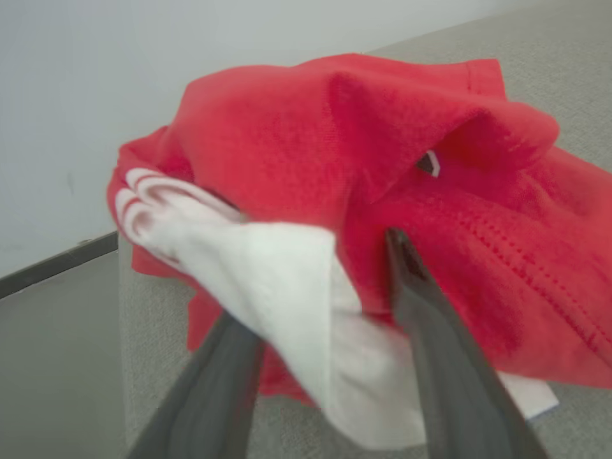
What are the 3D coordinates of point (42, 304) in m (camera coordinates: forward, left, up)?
(0.667, 0.554, -0.157)

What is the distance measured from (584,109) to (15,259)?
934 mm

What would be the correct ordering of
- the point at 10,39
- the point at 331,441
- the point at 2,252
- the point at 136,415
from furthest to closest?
the point at 2,252, the point at 10,39, the point at 136,415, the point at 331,441

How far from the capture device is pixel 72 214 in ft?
2.114

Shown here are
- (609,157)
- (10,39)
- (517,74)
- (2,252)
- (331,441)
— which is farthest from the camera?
(2,252)

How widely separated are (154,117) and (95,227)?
27.9 centimetres

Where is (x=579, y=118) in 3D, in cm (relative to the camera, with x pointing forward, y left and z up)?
(24.1, -21.6, 8.9)

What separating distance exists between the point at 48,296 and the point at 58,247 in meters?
0.107

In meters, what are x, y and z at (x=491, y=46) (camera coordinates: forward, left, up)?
(0.335, -0.196, 0.194)

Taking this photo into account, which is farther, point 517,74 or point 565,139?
point 517,74

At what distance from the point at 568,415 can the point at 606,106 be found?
0.261 metres

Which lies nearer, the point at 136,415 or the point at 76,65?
the point at 136,415

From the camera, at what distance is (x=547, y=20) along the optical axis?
0.366 meters

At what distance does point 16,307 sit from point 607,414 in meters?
0.928

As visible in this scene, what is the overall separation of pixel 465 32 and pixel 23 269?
2.939ft

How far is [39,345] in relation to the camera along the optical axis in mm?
607

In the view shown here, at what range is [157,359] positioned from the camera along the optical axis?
179 millimetres

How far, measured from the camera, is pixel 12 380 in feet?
1.857

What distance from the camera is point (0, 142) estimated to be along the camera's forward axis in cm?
51.5

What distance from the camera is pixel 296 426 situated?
133 millimetres

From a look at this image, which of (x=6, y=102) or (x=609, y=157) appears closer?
(x=609, y=157)

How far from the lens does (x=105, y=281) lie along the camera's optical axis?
2.254ft

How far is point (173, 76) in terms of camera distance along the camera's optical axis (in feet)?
1.810
